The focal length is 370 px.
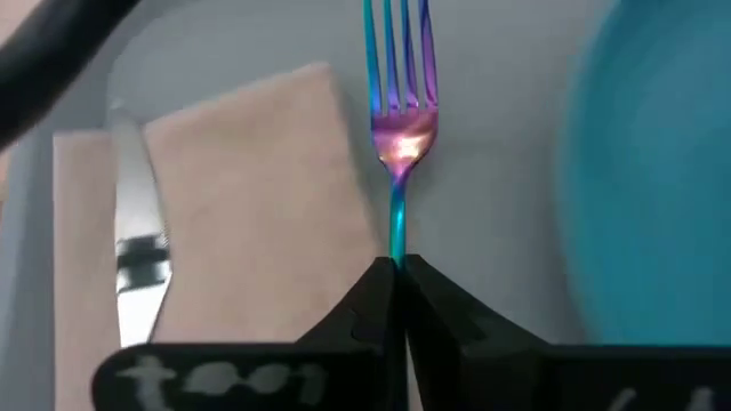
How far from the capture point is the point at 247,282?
0.13 metres

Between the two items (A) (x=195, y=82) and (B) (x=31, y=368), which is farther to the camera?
(A) (x=195, y=82)

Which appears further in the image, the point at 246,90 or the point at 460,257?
the point at 246,90

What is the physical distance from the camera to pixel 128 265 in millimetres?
135

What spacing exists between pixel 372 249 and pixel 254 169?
5.9 cm

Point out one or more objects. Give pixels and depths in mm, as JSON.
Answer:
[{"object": "tray", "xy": [491, 171], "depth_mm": 137}, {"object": "plate", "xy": [661, 171], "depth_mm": 121}, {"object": "pinkish-beige napkin", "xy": [263, 206], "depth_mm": 142}, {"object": "iridescent fork", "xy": [399, 126], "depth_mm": 112}, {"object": "knife", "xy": [139, 228], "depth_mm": 140}]

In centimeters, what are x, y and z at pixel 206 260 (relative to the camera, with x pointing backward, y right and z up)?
(-13.7, -6.0, -1.9)

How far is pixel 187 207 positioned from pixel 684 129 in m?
0.18

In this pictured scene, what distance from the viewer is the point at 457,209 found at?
0.13 meters

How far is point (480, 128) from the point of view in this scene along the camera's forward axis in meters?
0.14

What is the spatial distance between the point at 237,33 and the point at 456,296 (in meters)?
0.16

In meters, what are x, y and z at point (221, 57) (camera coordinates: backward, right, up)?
(-0.171, -0.068, 0.070)

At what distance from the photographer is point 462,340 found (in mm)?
61

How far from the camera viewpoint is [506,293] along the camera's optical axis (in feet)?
0.40

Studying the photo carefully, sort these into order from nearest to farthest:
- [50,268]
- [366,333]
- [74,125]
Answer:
[366,333], [50,268], [74,125]

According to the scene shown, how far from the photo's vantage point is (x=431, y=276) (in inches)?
3.53

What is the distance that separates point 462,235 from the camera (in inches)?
5.12
